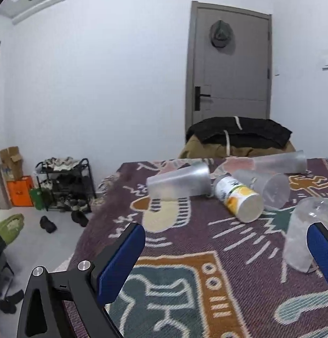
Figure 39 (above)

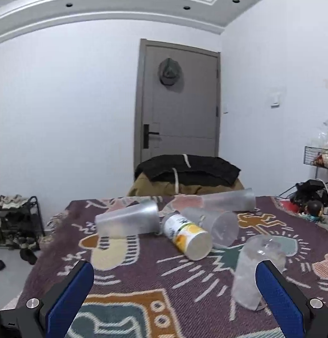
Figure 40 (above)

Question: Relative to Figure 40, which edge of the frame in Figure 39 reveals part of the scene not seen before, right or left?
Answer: Left

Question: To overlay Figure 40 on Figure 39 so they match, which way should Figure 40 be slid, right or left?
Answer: Right

